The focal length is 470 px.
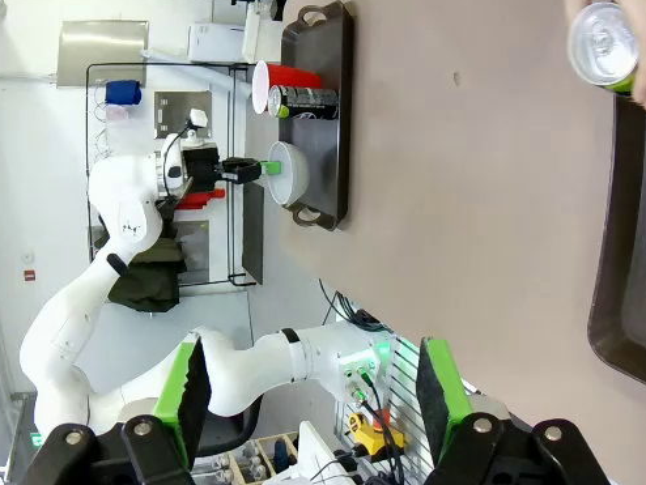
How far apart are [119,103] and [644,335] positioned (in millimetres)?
4141

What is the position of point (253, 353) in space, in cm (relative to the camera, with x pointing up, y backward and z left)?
(-22.3, -92.5, 13.9)

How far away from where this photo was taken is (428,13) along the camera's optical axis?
54.3 cm

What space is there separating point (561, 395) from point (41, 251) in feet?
15.107

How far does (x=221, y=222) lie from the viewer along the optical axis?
430.6cm

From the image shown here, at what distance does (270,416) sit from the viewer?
4.237m

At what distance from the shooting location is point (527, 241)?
0.445m

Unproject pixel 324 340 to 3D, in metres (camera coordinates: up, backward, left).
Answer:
(-0.204, -0.974, -0.005)

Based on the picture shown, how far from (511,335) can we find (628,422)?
0.539 ft

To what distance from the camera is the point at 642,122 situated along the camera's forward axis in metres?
0.309

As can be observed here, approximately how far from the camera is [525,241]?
17.66 inches

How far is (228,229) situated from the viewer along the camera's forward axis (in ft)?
14.268

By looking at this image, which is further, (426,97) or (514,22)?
(426,97)

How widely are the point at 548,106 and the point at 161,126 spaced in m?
4.085

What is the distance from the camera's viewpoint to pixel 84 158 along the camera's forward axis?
153.15 inches

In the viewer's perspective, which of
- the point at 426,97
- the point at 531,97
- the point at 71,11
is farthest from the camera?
the point at 71,11

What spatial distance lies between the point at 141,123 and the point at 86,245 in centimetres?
127.0

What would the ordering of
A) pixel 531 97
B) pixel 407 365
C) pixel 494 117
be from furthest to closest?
pixel 407 365, pixel 494 117, pixel 531 97

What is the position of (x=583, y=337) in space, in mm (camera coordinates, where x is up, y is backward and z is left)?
(-89, -384, -238)

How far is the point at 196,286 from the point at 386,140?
3.991 meters

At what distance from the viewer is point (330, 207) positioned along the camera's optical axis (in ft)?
2.697

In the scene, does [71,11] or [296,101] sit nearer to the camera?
[296,101]
